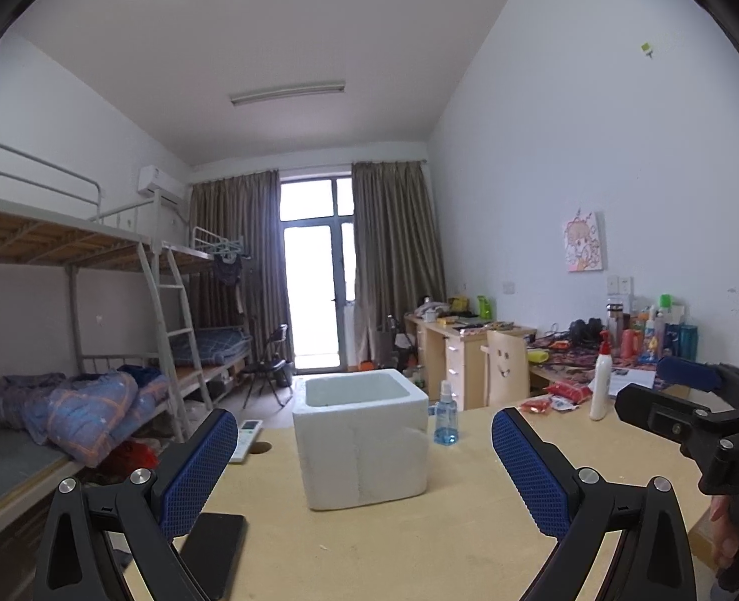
The box at (362, 446) vs point (605, 337): is the first one nearer the camera?
1) Yes
2) No
Answer:
1) Yes
Point (229, 484) vs point (353, 517): is the first one nearer the camera?
1) Yes
2) No
Answer:
2) No
Point (339, 499) vs point (379, 86): is the first one nearer the camera?
1) Yes
2) No
Answer:
1) Yes
Point (183, 508) vs point (258, 217): is the first one nearer the camera?
1) Yes
2) No
Answer:
1) Yes
Between point (379, 86) and the box at (362, 446), how far is it?
1) 328.6 centimetres
2) 185.8 centimetres
3) 105.1 centimetres
4) 581.2 centimetres
Answer:
1) 328.6 centimetres
How far would I have to move to get from point (339, 499) to point (183, 508) in a straight line?
1) 36.6 centimetres
2) 19.2 centimetres
Answer:
1) 36.6 centimetres
